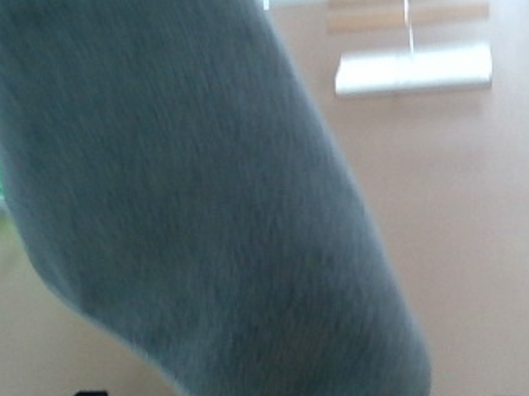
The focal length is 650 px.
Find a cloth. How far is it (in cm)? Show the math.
Location: (163, 155)
Opposite edges: (1, 167), (277, 38)
Size in the image = sqrt((277 - 1)^2 + (167 - 38)^2) = 305 px
Real size ≈ 7.8 cm
Distance from the camera = focal length * real size / size in the image = 650 * 7.8 / 305 = 16.6 cm
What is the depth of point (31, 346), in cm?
61.9
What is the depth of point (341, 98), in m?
0.96
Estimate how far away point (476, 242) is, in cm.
64.8
